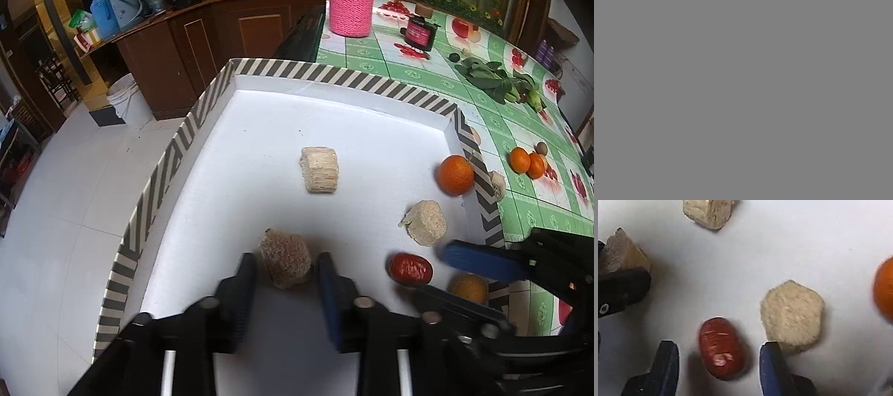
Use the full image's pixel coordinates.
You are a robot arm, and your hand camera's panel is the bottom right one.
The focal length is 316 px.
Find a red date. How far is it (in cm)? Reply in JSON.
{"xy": [721, 350], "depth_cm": 12.7}
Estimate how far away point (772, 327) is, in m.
0.129
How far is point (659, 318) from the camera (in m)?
0.155
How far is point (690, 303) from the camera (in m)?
0.156
